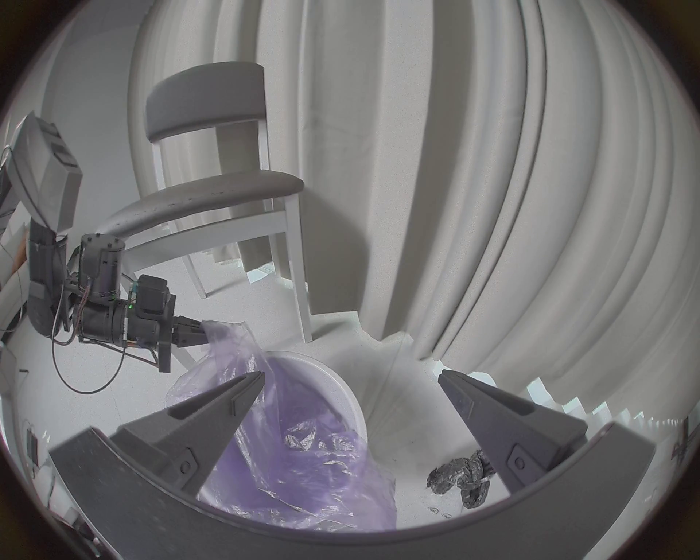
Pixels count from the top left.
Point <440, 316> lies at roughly 39.3 centimeters from the camera.
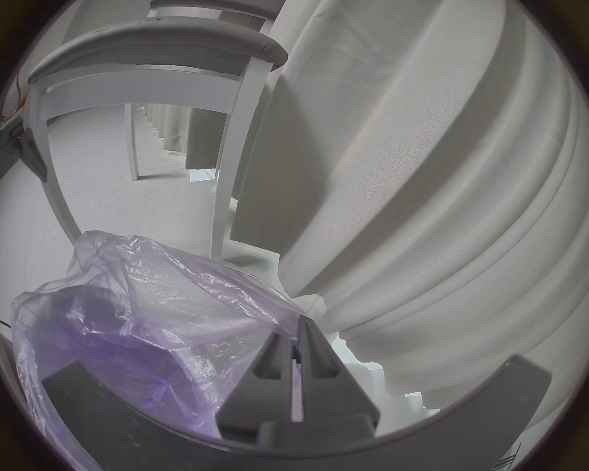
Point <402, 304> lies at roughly 22.6 centimeters from the camera.
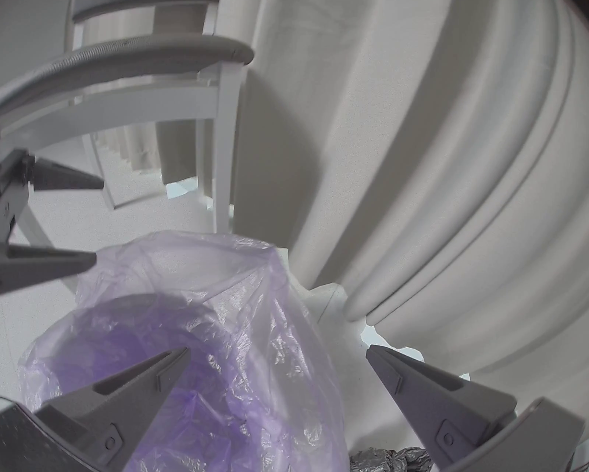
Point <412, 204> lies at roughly 30.4 centimeters from the camera.
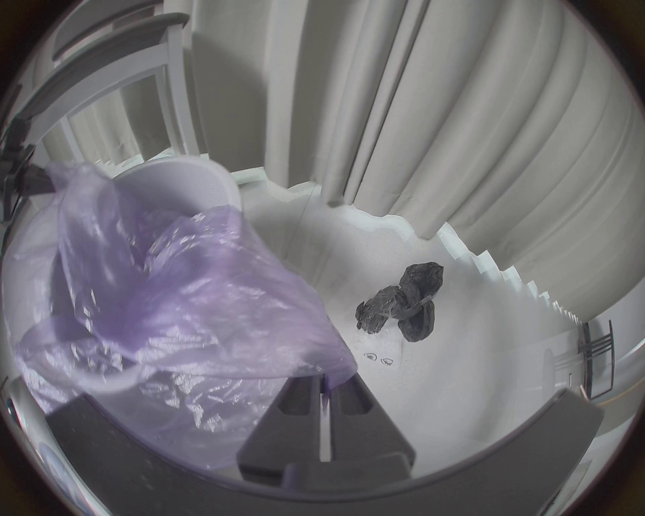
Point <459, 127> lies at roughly 23.3 centimeters from the camera.
